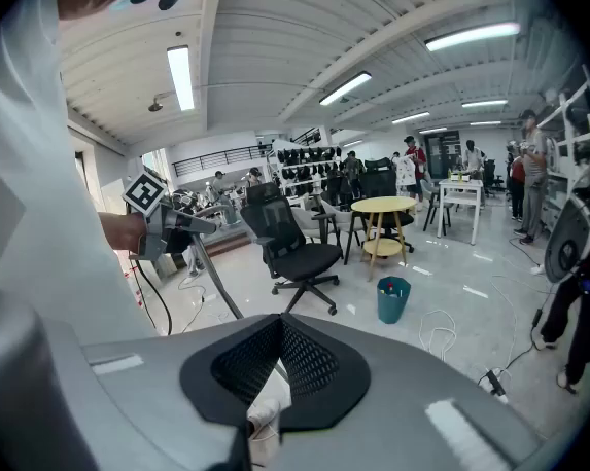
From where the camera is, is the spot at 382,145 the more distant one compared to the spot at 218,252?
Yes.
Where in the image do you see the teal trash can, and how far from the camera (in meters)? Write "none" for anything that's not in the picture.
392,298, 0.8 m
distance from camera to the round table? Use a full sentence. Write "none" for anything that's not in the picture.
Judging by eye, the round table is 1.6 m from the camera.
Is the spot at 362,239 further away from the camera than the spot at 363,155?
No.
